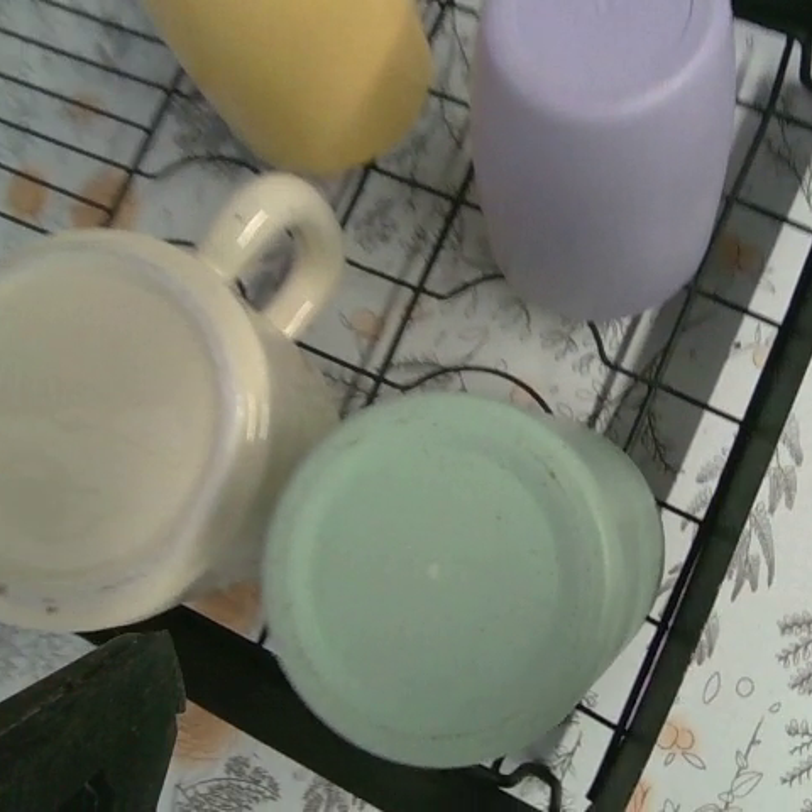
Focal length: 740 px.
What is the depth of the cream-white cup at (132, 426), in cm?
18.9
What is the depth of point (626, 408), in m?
0.272
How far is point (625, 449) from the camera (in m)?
0.270
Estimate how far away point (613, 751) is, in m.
0.252
